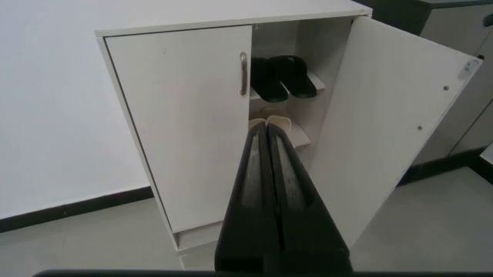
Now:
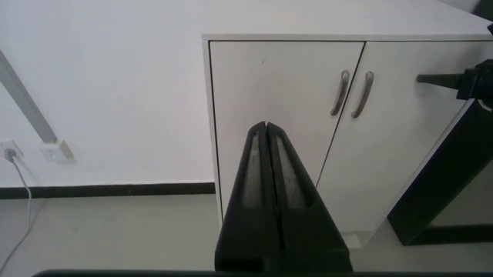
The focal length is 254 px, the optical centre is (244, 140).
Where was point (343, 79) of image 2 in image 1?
[243, 61]
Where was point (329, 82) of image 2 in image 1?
[231, 65]
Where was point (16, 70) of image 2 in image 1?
out of view
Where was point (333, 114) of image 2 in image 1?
[242, 94]
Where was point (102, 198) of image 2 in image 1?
[37, 225]
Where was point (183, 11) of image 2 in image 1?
[86, 15]
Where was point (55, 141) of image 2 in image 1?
out of view
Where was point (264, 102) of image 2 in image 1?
[175, 92]
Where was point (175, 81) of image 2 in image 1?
[93, 87]
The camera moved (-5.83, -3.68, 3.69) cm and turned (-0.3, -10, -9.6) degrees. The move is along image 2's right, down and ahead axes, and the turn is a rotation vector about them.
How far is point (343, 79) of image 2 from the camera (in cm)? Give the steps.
In image 1: (243, 61)
Lens distortion: small
Corrected for the turn = (243, 61) rotated by (0.3, 10, 9.6) degrees = (301, 63)
Parallax in x = 301 - 343 = -42 px
Pixels from centre = 301 - 244 = 57 px
Depth = (focal length * move right - pixels from centre * move ahead) / parallax = (254 * (-5.83) - 57 * 3.69) / (-42) = (-1480.82 - 210.33) / (-42) = -1691.15 / (-42) = 40.3 cm
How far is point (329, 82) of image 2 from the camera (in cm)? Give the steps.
In image 1: (231, 65)
Lens distortion: small
Corrected for the turn = (231, 65) rotated by (0.3, 10, 9.6) degrees = (288, 65)
Parallax in x = 288 - 329 = -41 px
Pixels from centre = 288 - 244 = 44 px
Depth = (focal length * move right - pixels from centre * move ahead) / parallax = (254 * (-5.83) - 44 * 3.69) / (-41) = (-1480.82 - 162.36) / (-41) = -1643.18 / (-41) = 40.1 cm
